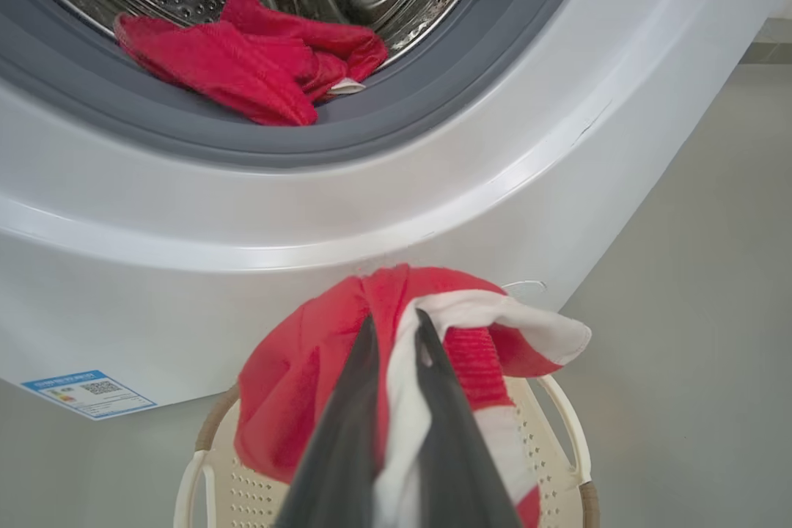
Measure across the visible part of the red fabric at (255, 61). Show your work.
Actual span ≈ 14.0 cm
Opposite edges: (114, 25), (338, 82)
Span in pixels = √((338 - 114)² + (82 - 25)²) = 231 px
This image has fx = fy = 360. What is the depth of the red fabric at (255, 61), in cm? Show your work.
Distance from the camera = focal length × actual span / span in pixels = 360 × 14.0 / 231 = 21.8 cm
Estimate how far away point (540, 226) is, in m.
0.332
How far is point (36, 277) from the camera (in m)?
0.217
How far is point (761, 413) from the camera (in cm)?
43.6
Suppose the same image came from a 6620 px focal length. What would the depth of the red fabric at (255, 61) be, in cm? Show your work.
Distance from the camera = focal length × actual span / span in pixels = 6620 × 14.0 / 231 = 401.2 cm
